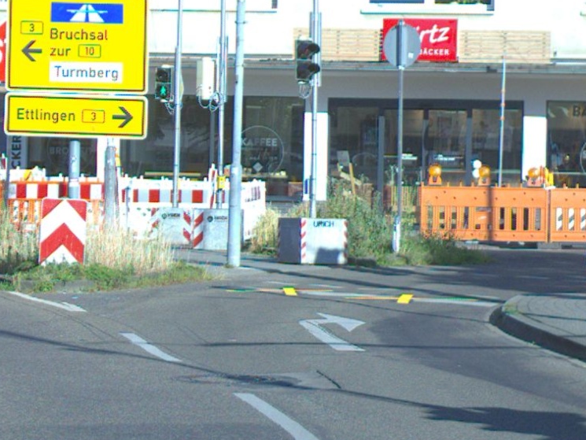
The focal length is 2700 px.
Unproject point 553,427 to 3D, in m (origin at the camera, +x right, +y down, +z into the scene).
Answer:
(1.47, 1.16, 15.29)

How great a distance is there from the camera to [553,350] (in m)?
21.8

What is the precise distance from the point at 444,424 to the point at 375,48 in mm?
36023

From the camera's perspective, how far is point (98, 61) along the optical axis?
32.3 meters

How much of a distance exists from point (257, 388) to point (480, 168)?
36.7 meters

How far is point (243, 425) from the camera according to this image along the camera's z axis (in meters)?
15.0

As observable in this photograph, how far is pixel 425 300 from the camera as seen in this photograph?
28751 mm

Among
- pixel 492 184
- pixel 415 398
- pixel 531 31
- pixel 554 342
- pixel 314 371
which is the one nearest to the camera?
pixel 415 398

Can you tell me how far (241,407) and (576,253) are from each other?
25174 mm

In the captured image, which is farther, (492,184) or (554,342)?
(492,184)

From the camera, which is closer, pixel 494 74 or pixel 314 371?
pixel 314 371

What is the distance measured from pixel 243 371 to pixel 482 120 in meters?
37.9

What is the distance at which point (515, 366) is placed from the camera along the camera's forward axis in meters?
19.8

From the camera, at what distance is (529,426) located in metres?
15.2

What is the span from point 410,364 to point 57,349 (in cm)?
311

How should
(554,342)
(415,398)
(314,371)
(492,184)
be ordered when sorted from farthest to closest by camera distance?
(492,184) → (554,342) → (314,371) → (415,398)

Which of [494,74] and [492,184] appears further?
[494,74]

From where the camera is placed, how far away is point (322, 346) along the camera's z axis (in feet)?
70.7

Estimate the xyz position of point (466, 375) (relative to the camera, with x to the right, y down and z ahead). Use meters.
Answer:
(1.19, 1.07, 18.66)

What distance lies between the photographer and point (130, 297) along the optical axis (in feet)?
92.7

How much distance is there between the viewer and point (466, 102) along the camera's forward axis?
52.2 metres

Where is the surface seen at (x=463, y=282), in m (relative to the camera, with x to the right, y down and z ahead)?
(2.00, 0.74, 31.79)

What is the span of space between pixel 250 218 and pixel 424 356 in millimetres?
20307
